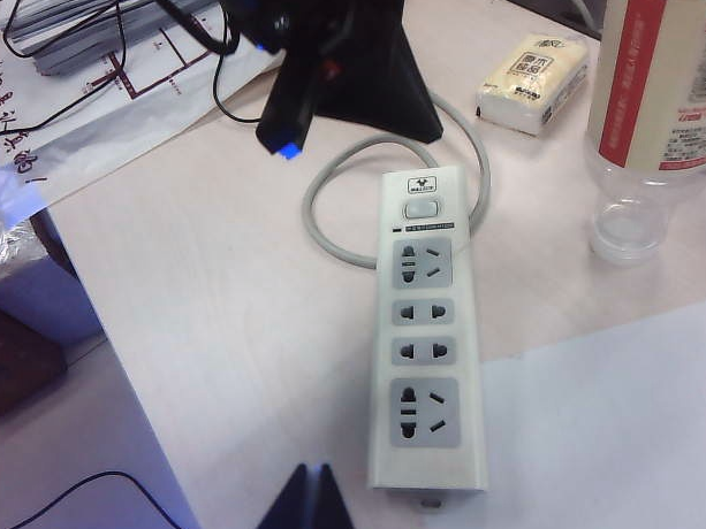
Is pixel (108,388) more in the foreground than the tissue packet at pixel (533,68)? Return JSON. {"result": false}
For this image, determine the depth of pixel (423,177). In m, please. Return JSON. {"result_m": 0.339}
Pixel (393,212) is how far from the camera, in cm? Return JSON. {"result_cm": 33.0}
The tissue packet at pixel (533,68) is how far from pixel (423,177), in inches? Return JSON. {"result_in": 5.4}
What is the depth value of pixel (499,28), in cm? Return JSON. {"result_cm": 47.4}
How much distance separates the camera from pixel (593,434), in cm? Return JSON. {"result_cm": 27.1}
